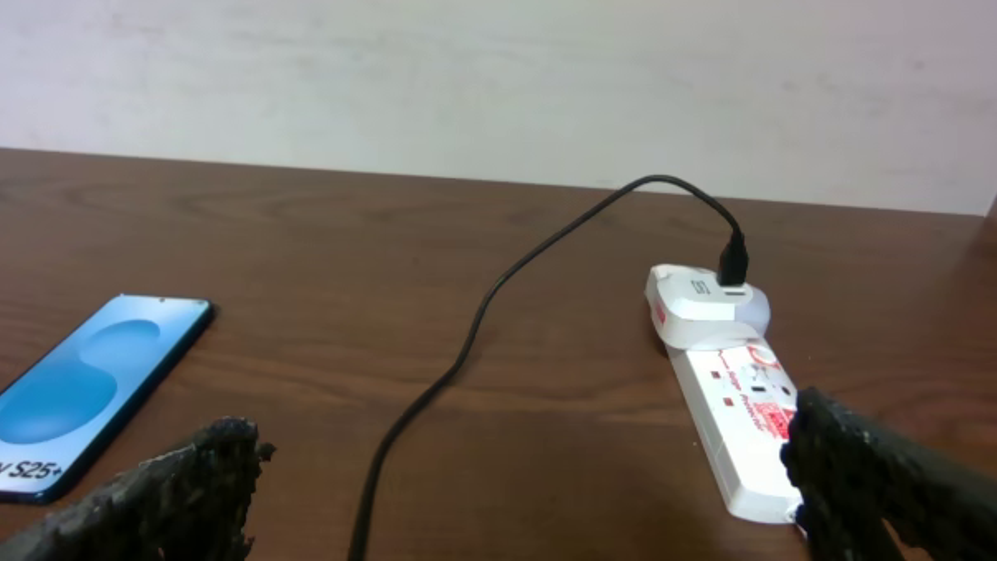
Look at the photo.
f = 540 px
Say how far the tool tip is from the phone at pixel 55,418. Give it in inches. Return JSON.
Answer: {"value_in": 12.2}
